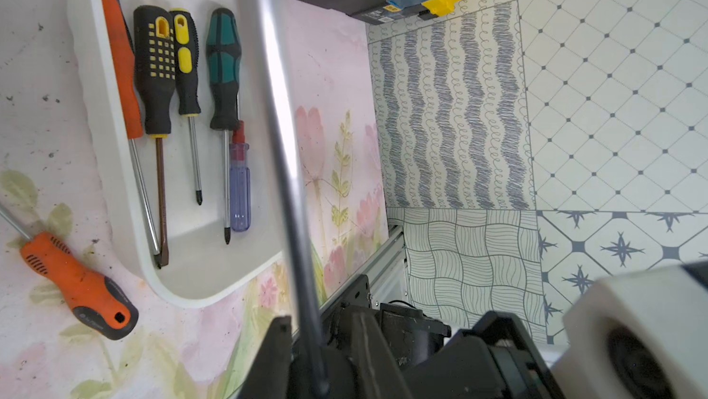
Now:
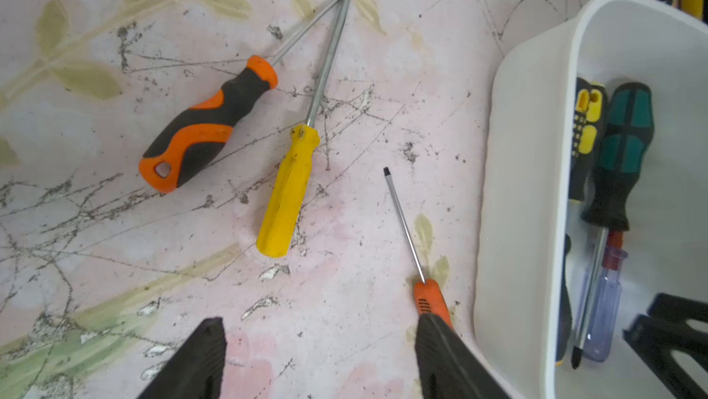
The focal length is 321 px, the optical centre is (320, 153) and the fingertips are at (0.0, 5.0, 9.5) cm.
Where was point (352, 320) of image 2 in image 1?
out of view
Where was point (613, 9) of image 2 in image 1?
out of view
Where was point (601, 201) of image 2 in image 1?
[218, 110]
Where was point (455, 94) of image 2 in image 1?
[17, 28]
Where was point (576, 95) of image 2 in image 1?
[149, 20]
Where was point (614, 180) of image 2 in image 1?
[221, 90]
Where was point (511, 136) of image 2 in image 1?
[87, 65]
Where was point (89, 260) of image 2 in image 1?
out of view
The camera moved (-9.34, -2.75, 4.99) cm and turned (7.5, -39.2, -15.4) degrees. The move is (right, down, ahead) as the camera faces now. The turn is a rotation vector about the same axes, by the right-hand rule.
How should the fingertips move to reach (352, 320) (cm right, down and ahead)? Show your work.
Match in image 1: out of view, so can't triangulate
Estimated depth ≈ 19.9 cm
Right of the camera ≈ 1.9 cm
Down from the camera ≈ 9.7 cm
Offset = (right, down, depth) − fingertips = (1.9, 9.7, 19.9) − (0.0, 5.0, 9.5) = (1.9, 4.7, 10.4) cm
Between the fingers? no
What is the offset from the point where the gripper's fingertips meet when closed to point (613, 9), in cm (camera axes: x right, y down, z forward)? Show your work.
Match in image 1: out of view, so can't triangulate
Estimated depth ≈ 18.9 cm
Right of the camera ≈ 17.3 cm
Down from the camera ≈ -7.9 cm
Offset = (right, down, depth) − fingertips = (17.3, -7.9, 18.9) − (0.0, 5.0, 9.5) = (17.3, -12.9, 9.4) cm
Between the fingers? no
